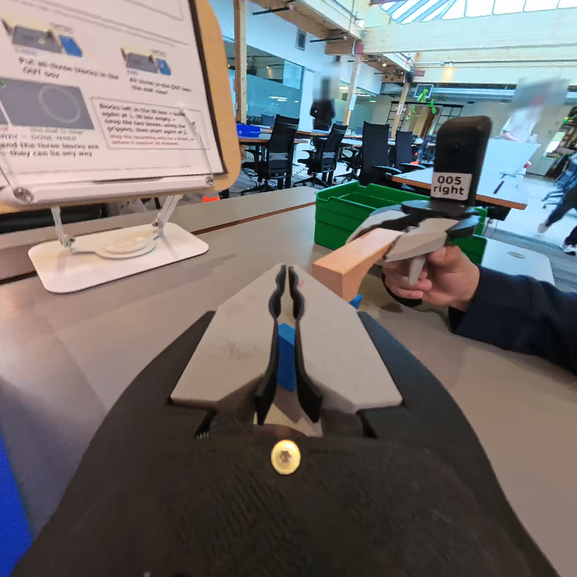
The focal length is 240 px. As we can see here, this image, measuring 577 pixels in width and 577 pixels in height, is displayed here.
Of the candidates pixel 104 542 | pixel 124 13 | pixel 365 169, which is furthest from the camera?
pixel 365 169

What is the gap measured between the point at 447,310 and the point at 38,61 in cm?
54.2

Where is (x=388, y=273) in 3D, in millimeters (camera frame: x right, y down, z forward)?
(124, -18, 301)

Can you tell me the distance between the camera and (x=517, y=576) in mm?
37

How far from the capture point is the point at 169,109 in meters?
0.302

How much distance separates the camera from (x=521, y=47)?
4.733 meters

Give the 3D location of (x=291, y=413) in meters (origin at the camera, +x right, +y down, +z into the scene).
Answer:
(0.002, 0.108, 0.210)

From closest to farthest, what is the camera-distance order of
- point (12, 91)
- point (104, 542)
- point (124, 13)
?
point (104, 542)
point (12, 91)
point (124, 13)

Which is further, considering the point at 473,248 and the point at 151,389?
the point at 473,248

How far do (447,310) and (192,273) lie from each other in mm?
390

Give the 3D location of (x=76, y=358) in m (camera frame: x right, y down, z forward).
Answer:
(-0.203, 0.067, 0.231)

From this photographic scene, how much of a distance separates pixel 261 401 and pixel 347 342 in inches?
1.32

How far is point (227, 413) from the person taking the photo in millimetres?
63

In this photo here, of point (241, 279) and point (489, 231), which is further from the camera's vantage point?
point (489, 231)

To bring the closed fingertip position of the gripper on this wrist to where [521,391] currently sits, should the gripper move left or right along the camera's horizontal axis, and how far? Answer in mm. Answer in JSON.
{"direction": "right", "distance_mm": 247}

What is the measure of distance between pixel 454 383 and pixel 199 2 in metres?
0.541

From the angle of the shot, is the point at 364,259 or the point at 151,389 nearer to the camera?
the point at 151,389

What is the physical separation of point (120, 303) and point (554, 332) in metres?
0.516

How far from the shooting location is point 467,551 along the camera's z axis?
39 millimetres

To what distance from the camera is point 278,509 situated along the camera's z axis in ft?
0.141

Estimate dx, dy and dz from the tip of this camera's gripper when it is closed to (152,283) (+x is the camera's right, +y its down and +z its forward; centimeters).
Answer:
(-18.9, 0.7, 18.6)

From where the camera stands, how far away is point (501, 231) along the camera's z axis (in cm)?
326.8

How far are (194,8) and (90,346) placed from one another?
417 millimetres

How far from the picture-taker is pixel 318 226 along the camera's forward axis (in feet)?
1.590

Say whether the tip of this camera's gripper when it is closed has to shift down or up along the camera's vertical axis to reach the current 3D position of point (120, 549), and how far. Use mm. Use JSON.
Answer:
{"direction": "down", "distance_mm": 56}

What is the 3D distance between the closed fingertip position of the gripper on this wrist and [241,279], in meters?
0.230

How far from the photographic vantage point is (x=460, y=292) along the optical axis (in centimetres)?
29.0
